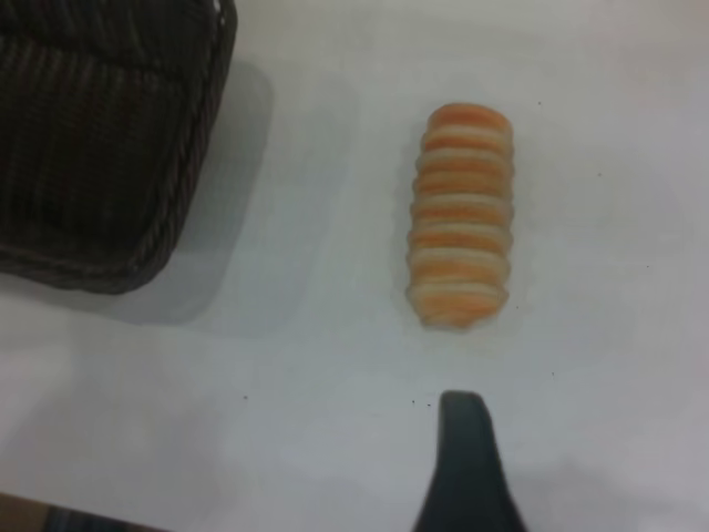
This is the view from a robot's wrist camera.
<question>Locate the basket with one point.</question>
<answer>(105, 144)</answer>
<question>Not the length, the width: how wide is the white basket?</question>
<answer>white basket not found</answer>
